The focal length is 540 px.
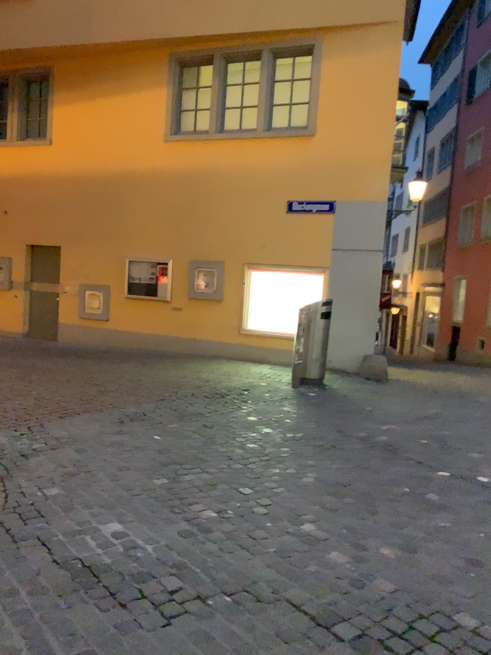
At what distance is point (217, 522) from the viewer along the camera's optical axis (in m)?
3.09

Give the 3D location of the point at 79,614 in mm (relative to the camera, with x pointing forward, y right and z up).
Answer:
(2178, -665, -1182)

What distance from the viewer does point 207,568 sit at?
2.59 m

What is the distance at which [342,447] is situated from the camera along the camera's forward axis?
4.70 meters

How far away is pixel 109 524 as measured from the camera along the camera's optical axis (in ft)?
9.77

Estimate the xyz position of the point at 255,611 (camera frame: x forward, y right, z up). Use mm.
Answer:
(2271, 47, -1222)

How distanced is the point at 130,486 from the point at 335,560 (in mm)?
1458

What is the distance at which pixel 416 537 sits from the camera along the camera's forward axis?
9.97 feet

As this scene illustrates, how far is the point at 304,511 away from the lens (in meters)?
3.31

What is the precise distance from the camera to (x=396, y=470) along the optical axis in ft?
13.7

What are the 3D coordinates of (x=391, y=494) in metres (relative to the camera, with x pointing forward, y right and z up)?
(3.69, 1.00, -1.18)

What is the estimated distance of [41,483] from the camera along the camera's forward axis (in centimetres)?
349

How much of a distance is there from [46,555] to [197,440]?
84.9 inches

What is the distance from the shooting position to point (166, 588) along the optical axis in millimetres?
2393
